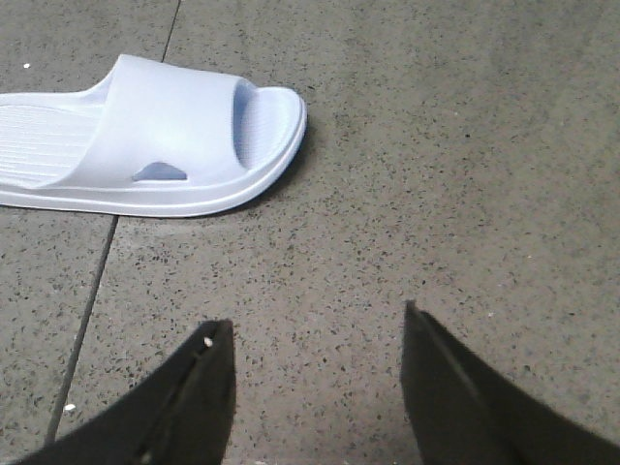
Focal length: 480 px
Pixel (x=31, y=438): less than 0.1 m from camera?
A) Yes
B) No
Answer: B) No
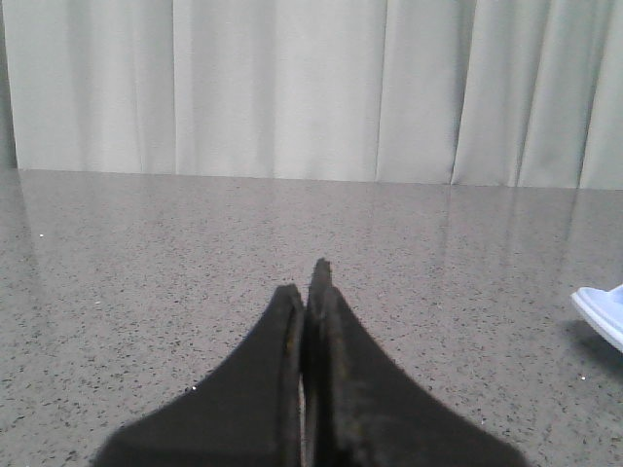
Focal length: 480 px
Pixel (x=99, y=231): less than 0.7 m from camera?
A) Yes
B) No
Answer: A) Yes
